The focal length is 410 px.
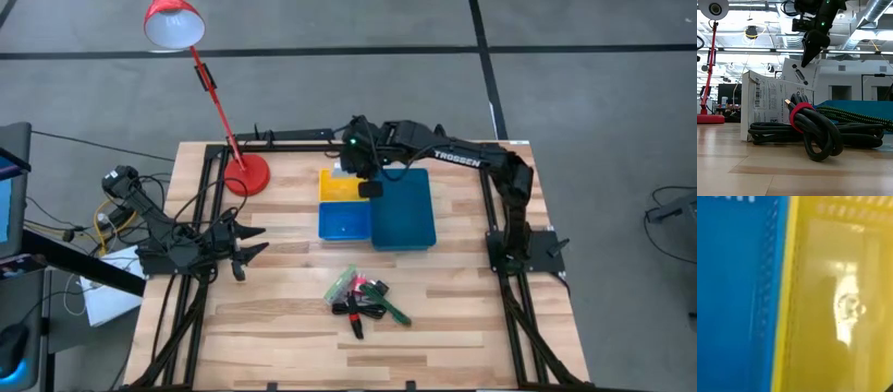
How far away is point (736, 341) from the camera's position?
286 mm

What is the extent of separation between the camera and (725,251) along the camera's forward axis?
0.954 feet

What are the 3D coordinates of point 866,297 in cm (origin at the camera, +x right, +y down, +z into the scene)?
(5.1, 0.2, 29.3)

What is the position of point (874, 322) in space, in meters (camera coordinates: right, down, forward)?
(0.056, 0.020, 0.291)

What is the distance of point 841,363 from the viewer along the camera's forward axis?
287 mm

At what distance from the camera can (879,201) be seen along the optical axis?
0.26 metres

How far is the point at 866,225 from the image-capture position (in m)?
0.29

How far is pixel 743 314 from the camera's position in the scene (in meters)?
0.29

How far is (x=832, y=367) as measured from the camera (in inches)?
11.27

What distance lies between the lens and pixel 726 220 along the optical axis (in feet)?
0.96

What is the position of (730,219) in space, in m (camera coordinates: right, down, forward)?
(-0.039, -0.048, 0.292)

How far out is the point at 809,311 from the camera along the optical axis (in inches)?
11.43
